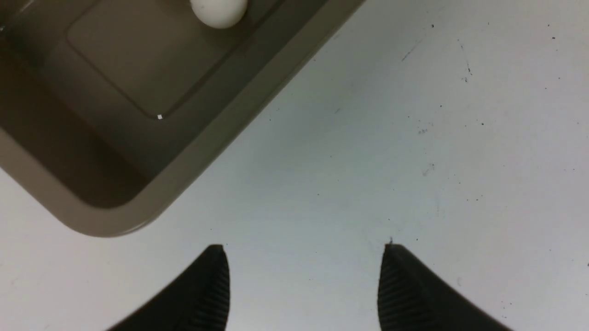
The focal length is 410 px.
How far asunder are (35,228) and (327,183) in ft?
0.664

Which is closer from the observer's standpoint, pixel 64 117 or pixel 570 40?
pixel 64 117

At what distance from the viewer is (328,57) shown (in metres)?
0.322

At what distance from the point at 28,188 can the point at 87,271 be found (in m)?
0.099

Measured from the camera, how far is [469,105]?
32.4 cm

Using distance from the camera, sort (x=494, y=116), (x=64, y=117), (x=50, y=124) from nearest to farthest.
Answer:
(x=50, y=124)
(x=64, y=117)
(x=494, y=116)

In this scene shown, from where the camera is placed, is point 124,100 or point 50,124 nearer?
point 50,124

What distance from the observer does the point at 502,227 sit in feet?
1.015

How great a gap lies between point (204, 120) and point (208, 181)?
0.045 m

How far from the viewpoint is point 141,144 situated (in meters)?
0.294

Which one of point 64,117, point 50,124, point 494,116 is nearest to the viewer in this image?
point 50,124

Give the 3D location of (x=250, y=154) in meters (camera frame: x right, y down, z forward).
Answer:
(-0.034, -0.012, 0.303)

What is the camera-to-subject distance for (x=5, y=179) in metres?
0.285

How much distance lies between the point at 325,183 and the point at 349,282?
7.2 cm

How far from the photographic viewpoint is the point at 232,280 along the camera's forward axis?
0.287 m

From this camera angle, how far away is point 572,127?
327 mm

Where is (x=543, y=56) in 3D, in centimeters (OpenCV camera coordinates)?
(19.9, -9.2, 33.6)

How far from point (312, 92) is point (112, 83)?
0.475 feet

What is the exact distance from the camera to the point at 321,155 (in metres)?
0.307

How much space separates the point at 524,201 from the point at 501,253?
4.5cm

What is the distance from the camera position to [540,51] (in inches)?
13.23

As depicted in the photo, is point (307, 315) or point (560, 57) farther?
point (560, 57)

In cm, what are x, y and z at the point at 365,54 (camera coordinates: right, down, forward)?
(5.4, -9.1, 32.4)
